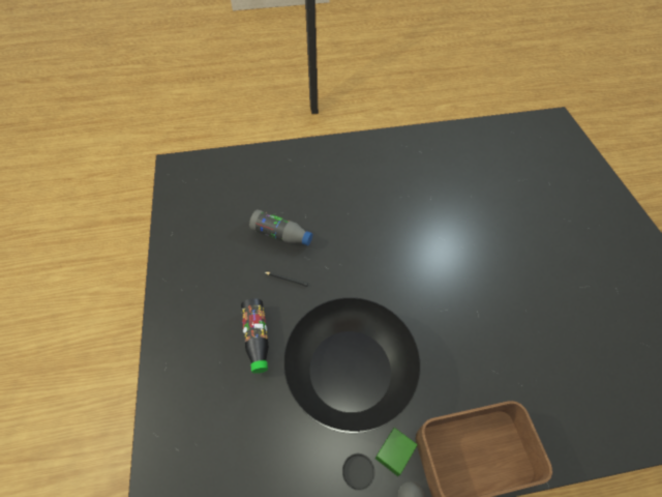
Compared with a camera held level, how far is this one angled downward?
56°
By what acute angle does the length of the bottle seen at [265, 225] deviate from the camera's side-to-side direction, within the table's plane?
23°
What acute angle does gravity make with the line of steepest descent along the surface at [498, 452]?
90°
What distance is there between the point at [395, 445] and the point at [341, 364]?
6.7 inches
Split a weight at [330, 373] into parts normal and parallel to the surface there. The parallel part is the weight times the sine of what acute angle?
0°
